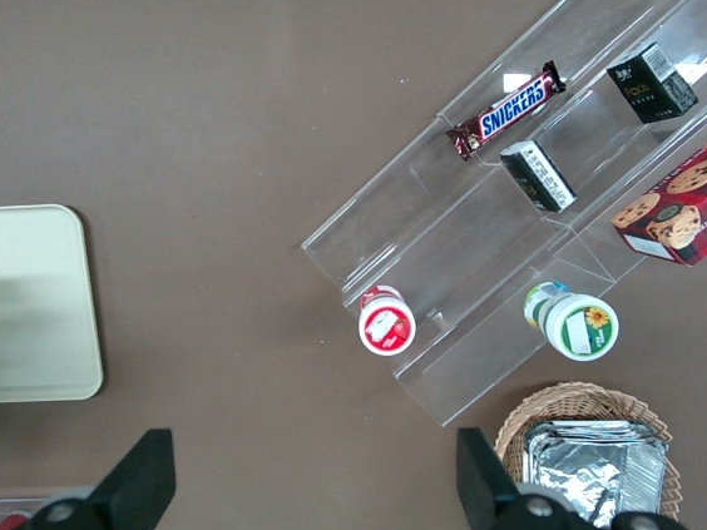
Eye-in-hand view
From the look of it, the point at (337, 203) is 616 mm from the camera.
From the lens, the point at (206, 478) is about 680 mm away.
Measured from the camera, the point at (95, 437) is 676 mm away.
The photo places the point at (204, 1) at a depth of 578 mm.
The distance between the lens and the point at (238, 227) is 623 mm.
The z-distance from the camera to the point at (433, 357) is 596 mm.
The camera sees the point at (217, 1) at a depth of 578 mm.
